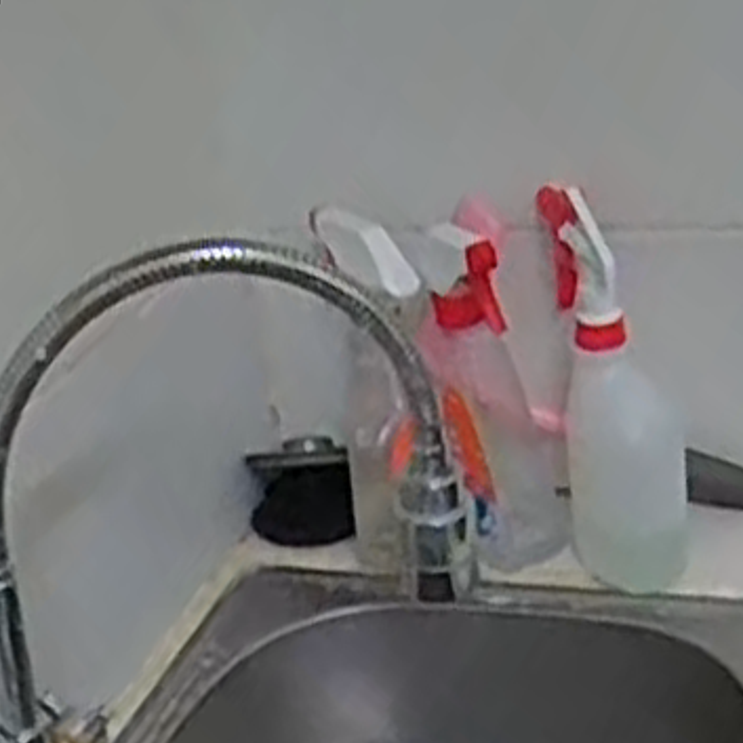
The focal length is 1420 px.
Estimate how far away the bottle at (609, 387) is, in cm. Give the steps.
Edge pixels: (578, 188), (622, 589)
True span ≈ 25.6 cm
Apparent span = √((622 - 578)² + (589 - 188)²) = 403 px
Distance = focal length × true span / apparent span = 1420 × 25.6 / 403 = 90.2 cm
